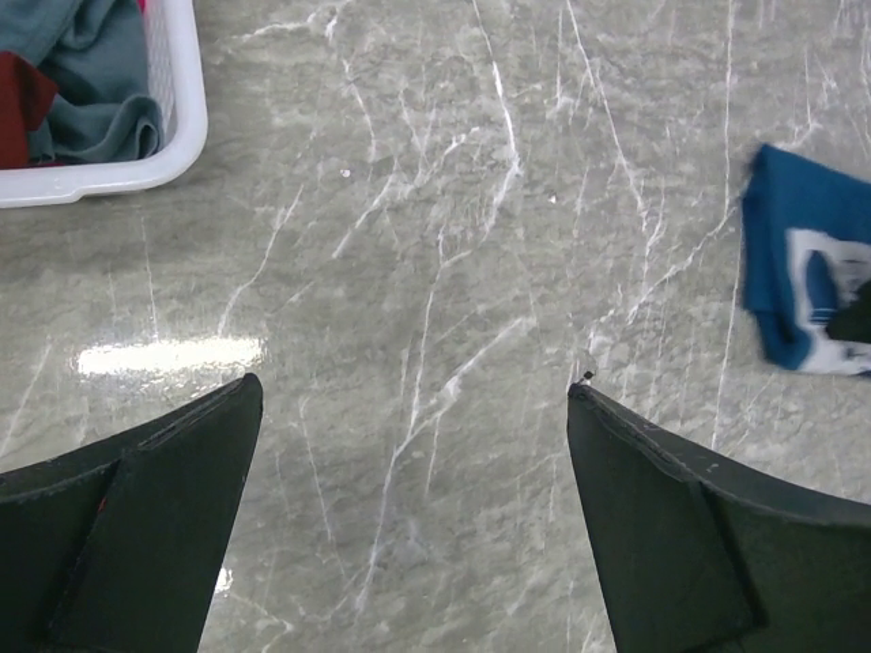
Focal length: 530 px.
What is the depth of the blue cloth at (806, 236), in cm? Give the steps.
Actual size ~ 22.1 cm
Opposite edges: (806, 159), (806, 372)
Size in the image = 372 - 159 = 213 px
Distance from the camera = focal length * actual size / size in the image = 530 * 22.1 / 213 = 55.0 cm
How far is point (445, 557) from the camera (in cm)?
38.5
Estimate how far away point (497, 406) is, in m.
0.414
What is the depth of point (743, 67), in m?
0.560
